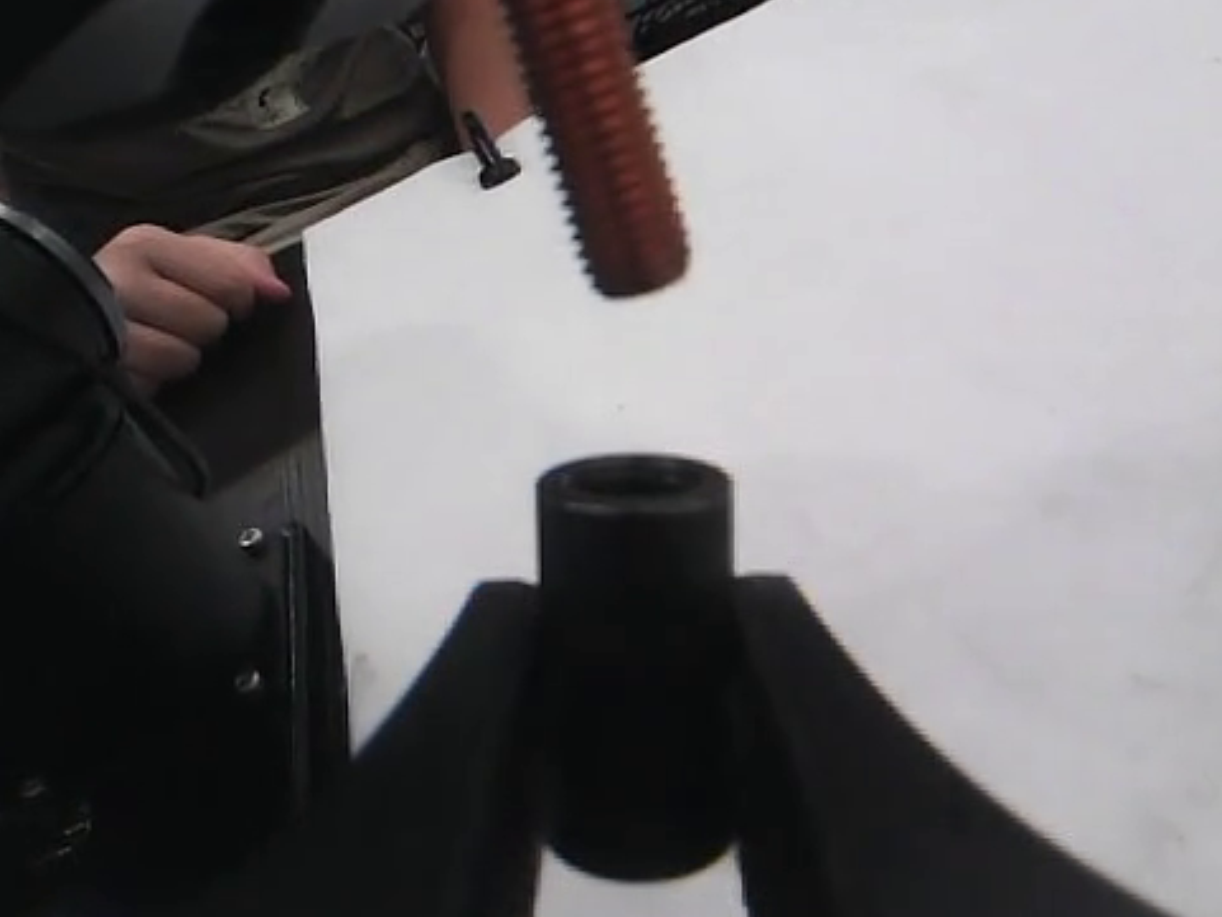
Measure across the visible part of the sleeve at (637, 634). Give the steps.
Actual size ≈ 3.8 cm
Edges: (637, 455), (637, 880)
Size in pixels = 880 − 455 = 425 px
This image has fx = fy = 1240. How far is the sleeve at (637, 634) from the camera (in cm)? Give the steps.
Distance = focal length × actual size ÷ size in pixels = 1240 × 3.8 ÷ 425 = 11.1 cm
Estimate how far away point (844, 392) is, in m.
0.41
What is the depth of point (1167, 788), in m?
0.27
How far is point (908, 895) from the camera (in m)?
0.07
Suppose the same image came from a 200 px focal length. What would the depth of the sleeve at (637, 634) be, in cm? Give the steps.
Distance = focal length × actual size ÷ size in pixels = 200 × 3.8 ÷ 425 = 1.8 cm
